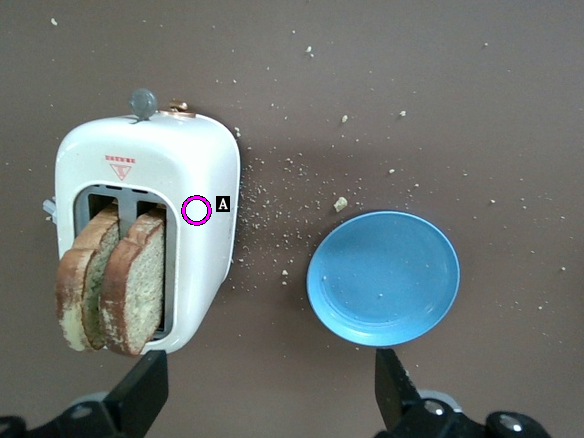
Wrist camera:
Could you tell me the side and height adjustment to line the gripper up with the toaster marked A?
0.072 m left, then 0.061 m up

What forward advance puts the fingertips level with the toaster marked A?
0.138 m

